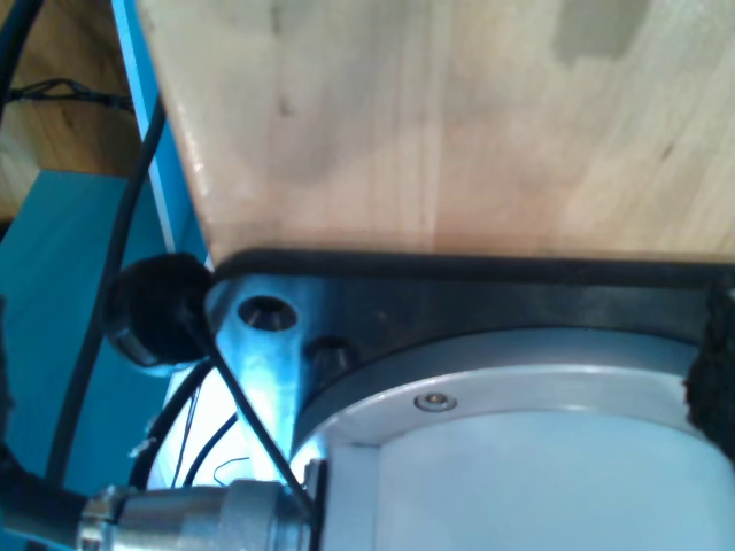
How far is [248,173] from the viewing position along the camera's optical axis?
117 millimetres

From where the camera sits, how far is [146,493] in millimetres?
158

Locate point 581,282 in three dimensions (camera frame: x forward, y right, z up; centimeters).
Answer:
(12.7, 3.9, -0.1)

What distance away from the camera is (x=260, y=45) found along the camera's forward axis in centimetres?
9.9

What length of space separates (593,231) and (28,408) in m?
1.13

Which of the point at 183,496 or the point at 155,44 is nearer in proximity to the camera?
the point at 155,44

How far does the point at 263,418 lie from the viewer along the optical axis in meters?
0.17

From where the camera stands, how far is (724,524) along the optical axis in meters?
0.13

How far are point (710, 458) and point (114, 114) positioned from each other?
124.0cm

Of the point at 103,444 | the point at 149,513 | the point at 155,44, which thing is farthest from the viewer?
the point at 103,444

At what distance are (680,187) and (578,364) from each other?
0.117 ft

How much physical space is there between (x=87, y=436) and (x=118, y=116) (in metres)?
0.55

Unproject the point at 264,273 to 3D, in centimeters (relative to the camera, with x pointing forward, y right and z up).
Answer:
(12.9, -1.9, 0.1)

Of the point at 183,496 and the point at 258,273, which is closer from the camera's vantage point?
the point at 258,273

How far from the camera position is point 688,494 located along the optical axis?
13.1 cm

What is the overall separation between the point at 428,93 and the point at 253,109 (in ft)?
0.09

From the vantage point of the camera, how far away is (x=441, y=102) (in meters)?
0.10

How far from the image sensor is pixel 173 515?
0.495ft

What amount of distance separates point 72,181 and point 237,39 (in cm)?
137.1

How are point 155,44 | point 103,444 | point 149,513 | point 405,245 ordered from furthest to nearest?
1. point 103,444
2. point 149,513
3. point 405,245
4. point 155,44

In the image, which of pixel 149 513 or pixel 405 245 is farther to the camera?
pixel 149 513

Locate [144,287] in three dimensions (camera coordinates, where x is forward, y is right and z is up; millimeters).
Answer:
(145, -46, -2)

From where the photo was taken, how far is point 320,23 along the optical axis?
9.6cm
